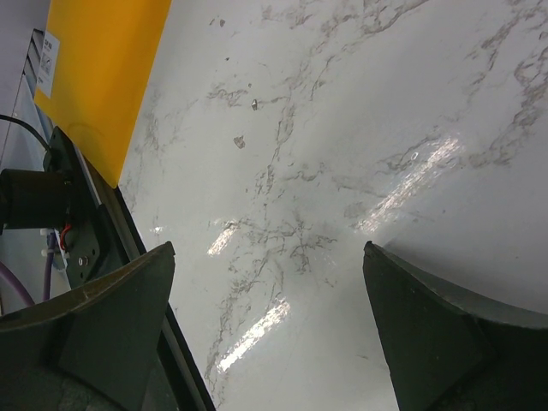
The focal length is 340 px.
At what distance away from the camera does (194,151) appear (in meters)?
0.246

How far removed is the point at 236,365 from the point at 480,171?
0.584ft

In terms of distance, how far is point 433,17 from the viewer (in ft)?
0.460

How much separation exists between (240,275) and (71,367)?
143 mm

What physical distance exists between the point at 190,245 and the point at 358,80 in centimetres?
16.1

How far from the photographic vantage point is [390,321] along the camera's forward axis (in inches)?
4.58

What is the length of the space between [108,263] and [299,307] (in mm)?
228

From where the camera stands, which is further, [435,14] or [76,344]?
[435,14]

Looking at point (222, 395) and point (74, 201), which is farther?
point (74, 201)

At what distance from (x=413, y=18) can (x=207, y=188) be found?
0.516ft

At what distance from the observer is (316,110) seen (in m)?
0.178

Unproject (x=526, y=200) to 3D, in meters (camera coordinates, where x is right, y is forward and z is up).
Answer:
(0.091, 0.119, 0.002)

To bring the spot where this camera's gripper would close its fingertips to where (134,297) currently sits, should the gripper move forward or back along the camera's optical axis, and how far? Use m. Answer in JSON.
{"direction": "back", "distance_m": 0.043}

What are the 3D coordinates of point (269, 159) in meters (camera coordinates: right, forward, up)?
(-0.002, 0.199, 0.028)

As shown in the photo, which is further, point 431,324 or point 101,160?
point 101,160

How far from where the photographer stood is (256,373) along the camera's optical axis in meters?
0.204

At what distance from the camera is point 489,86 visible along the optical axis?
5.01 inches

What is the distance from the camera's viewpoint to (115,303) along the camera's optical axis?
0.094m

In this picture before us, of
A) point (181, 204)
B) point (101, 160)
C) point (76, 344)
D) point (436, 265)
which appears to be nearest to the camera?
point (76, 344)

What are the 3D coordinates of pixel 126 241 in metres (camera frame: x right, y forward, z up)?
(-0.139, 0.318, -0.034)

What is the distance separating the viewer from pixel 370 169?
0.518 ft

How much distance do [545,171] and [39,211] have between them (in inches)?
15.73

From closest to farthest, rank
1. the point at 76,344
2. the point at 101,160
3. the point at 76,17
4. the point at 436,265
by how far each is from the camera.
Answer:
the point at 76,344 < the point at 436,265 < the point at 101,160 < the point at 76,17

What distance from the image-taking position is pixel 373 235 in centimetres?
15.6

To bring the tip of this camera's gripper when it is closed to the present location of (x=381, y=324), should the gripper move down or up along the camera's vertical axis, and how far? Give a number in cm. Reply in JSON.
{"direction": "down", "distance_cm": 2.4}

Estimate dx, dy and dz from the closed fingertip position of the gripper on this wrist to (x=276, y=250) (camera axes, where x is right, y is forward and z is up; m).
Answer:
(0.004, 0.046, -0.005)

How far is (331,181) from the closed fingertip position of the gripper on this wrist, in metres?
0.052
